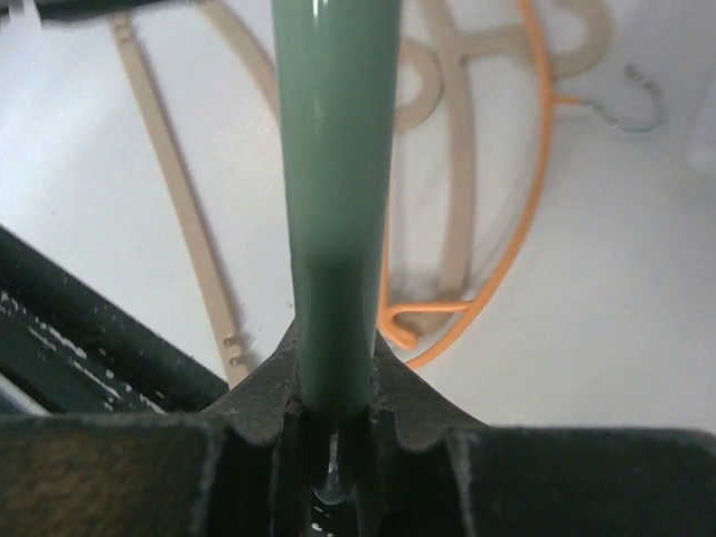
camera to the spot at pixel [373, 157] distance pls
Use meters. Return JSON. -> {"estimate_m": 0.061}
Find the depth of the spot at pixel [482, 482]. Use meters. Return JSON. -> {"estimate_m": 0.031}
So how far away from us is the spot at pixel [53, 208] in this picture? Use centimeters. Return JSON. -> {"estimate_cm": 37.9}
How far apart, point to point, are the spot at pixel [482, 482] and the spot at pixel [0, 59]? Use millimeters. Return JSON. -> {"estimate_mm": 541}
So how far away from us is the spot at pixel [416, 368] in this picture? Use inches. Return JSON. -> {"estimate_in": 12.0}
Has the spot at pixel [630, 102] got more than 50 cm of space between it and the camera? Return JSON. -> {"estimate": false}
